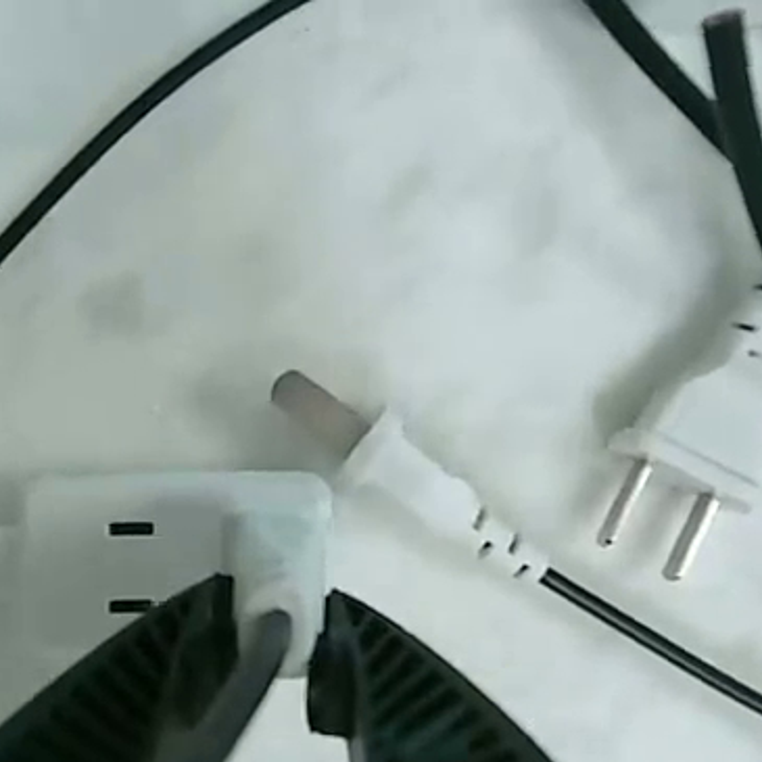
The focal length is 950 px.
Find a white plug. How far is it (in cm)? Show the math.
Position in the image: (702, 433)
Edges: (661, 393), (761, 488)
Size in pixels = √((761 − 661)² + (488 − 393)²) = 138 px
True size ≈ 2.2 cm
Distance from the camera = focal length × true size / size in pixels = 950 × 2.2 / 138 = 15.1 cm
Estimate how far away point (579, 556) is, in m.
0.164
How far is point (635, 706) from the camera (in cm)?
16.3
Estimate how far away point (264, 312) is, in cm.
16.6
